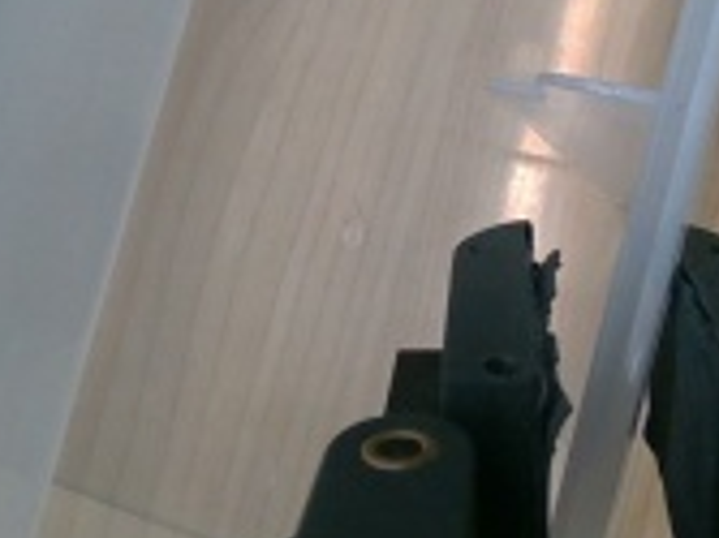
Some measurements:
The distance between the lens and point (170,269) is 9in.
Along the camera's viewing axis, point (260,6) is 8in out.
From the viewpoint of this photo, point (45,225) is 9in away.
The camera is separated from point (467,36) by 8in.
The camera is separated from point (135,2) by 9in.
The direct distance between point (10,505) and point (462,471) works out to 8in.
